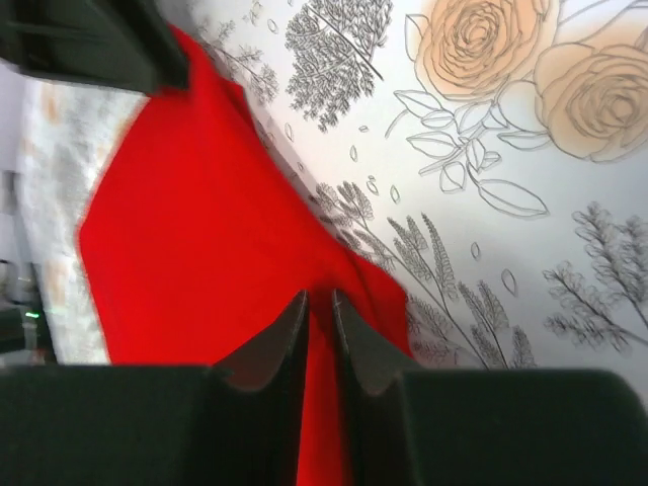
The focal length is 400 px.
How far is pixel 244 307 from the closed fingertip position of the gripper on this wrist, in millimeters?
54

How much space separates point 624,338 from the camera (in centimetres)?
9.4

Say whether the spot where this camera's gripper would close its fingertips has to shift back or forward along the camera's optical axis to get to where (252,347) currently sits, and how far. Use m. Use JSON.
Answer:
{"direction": "back", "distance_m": 0.058}

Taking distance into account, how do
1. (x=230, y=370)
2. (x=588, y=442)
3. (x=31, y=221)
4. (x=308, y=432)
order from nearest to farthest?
(x=588, y=442) < (x=230, y=370) < (x=308, y=432) < (x=31, y=221)

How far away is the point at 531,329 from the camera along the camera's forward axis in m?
0.108

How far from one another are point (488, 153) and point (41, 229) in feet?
2.066

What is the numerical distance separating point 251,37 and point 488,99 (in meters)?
0.129

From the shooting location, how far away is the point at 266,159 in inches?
7.01

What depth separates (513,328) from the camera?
0.366ft

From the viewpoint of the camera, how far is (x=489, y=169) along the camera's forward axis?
11.5 centimetres

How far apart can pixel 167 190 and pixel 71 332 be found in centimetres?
33.5

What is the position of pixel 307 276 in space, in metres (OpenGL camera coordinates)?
(-0.007, -0.012, -0.159)

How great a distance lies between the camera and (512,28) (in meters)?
0.109

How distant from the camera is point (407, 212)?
5.32 inches

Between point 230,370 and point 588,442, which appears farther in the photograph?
point 230,370

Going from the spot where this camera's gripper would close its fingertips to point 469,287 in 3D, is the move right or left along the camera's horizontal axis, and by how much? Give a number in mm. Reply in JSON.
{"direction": "right", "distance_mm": 45}

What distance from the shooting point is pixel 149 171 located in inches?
9.41

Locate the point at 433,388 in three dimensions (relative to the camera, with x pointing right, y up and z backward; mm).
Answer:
(9, -12, -33)

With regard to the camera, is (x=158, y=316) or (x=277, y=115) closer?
(x=277, y=115)

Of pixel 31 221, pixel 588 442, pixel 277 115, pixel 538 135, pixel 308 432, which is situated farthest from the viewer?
pixel 31 221

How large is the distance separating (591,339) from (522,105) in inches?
2.51

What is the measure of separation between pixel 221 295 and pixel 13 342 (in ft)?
1.621

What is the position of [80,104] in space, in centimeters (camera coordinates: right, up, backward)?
(-24.8, 14.5, -40.0)

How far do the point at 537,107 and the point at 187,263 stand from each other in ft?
0.588

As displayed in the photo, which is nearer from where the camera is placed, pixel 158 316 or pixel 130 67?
pixel 130 67

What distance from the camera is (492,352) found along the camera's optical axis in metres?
0.116

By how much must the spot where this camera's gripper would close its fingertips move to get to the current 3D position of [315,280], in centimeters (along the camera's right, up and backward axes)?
(-0.2, 0.6, -0.7)
